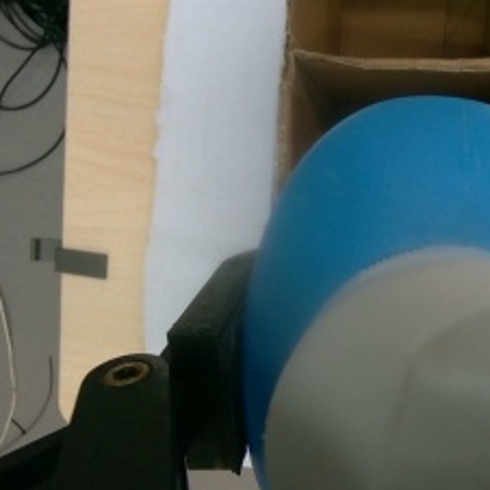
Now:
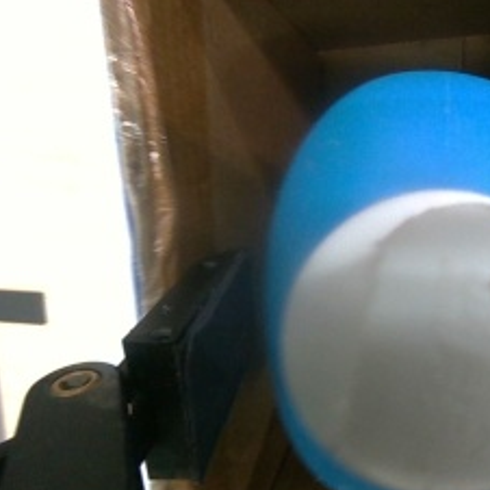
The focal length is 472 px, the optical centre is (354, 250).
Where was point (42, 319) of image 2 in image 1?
[105, 276]
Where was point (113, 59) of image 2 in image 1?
[277, 141]
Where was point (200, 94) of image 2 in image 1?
[299, 152]
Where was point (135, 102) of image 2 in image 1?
[283, 159]
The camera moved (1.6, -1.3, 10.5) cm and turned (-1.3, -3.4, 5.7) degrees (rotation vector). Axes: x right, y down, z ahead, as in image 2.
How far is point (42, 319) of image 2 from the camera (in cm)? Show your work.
Same point in image 1: (105, 276)
Lens distortion: small
Corrected for the turn = (105, 276) rotated by (1.3, 3.4, -5.7) degrees = (143, 287)
Disparity in x = 143 - 42 = 101 px
Pixels from centre = 143 - 354 = -211 px
Depth = (focal length * move right - pixels from centre * move ahead) / disparity = (472 * 1.6 - (-211) * 10.5) / 101 = (755.2 - (-2215.5)) / 101 = 2970.7 / 101 = 29.4 cm
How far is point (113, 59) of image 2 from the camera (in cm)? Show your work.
Same point in image 1: (277, 141)
Lens distortion: small
Corrected for the turn = (277, 141) rotated by (1.3, 3.4, -5.7) degrees = (294, 137)
Disparity in x = 294 - 113 = 181 px
Pixels from centre = 294 - 354 = -60 px
Depth = (focal length * move right - pixels from centre * move ahead) / disparity = (472 * 1.6 - (-60) * 10.5) / 181 = (755.2 - (-630)) / 181 = 1385.2 / 181 = 7.7 cm
